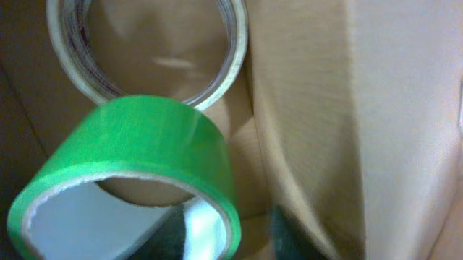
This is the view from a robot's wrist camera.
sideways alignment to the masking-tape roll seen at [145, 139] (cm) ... 3 left
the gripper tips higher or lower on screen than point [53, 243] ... higher
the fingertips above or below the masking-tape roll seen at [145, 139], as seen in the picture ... below
